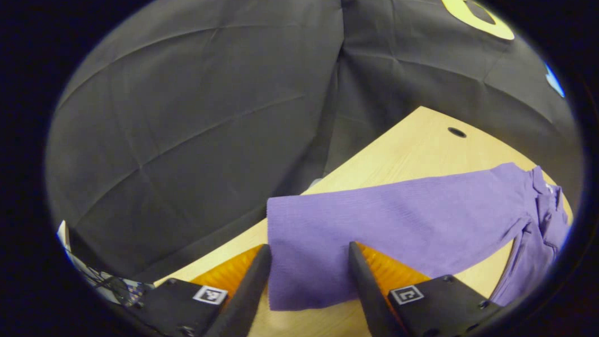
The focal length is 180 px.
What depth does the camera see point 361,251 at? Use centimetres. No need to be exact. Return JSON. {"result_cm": 13}
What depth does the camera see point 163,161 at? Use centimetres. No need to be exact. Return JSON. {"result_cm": 45}
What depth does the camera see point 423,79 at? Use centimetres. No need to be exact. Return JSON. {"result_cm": 52}
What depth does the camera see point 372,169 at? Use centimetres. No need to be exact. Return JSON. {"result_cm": 31}
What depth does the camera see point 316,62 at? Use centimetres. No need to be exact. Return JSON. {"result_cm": 68}
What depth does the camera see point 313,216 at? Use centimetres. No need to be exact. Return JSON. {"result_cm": 19}
